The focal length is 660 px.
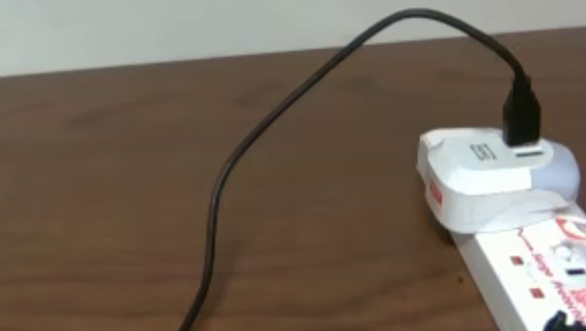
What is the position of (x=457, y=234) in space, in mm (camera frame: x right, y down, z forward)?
(85, 36, 364)

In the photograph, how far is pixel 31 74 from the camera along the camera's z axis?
1.936 ft

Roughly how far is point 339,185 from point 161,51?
25.6 cm

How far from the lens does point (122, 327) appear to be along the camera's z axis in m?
0.328

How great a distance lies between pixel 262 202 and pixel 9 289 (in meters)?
0.161

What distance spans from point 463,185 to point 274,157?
157 mm

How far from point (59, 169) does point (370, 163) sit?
217mm

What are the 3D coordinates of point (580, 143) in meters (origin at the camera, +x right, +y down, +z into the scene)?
(0.186, -0.015, 0.462)

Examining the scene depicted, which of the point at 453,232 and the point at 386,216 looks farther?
the point at 386,216

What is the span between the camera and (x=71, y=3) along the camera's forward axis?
56.2 centimetres

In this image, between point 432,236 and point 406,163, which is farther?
point 406,163

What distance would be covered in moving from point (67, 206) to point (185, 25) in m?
0.238

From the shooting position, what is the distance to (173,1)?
0.577 meters

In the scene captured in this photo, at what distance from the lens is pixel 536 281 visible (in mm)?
319

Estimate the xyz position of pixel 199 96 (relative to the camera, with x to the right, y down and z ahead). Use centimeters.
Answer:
(-7.8, -5.7, 54.0)

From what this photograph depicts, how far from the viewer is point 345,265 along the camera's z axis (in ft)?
1.200

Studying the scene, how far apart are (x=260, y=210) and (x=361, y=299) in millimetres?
95

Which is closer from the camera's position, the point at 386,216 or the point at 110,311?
the point at 110,311

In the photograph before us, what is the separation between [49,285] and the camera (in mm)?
354

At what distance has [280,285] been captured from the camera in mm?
354

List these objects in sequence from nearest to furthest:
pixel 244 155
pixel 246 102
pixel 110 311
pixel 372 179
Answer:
pixel 110 311, pixel 372 179, pixel 244 155, pixel 246 102

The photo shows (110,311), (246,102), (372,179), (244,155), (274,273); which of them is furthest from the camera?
(246,102)

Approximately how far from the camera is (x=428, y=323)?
12.99 inches
